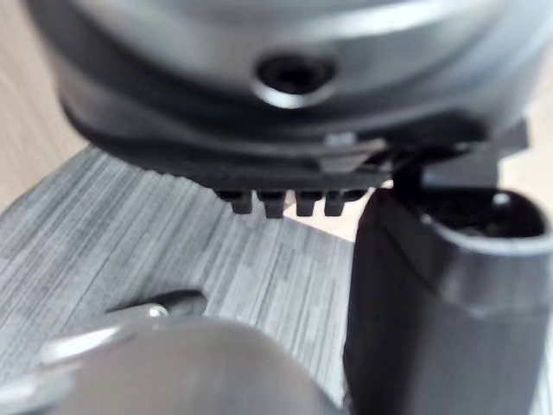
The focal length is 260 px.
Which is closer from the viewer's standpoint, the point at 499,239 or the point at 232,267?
the point at 499,239

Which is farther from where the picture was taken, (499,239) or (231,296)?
(231,296)

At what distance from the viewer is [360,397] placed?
0.165 feet

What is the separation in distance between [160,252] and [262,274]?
0.23 meters

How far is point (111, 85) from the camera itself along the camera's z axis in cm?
4.3

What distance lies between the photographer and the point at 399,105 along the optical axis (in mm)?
42

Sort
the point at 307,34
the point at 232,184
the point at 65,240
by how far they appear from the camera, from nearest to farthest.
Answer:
the point at 307,34, the point at 232,184, the point at 65,240

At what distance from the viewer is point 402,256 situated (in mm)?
44

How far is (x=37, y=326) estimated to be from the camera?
0.44m

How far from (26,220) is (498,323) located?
2.195 feet

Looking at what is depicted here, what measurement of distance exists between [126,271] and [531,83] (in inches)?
23.85

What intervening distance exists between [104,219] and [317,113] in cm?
61.0

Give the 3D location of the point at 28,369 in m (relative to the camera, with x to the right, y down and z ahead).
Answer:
(-0.428, 0.237, 0.416)

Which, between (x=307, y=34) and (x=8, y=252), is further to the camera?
(x=8, y=252)

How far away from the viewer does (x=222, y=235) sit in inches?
24.35

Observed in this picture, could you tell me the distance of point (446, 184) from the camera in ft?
0.15

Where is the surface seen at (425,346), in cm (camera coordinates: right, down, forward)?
(2.2, 1.9, 4.1)

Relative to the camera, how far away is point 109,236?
0.52 metres

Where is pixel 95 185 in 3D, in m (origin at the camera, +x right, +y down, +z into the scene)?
(-0.399, -0.083, 0.532)

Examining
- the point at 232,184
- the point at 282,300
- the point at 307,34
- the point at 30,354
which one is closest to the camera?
the point at 307,34

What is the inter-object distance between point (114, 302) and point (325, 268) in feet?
1.61

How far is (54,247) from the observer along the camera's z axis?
476mm

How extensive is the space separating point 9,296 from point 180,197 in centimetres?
33.6
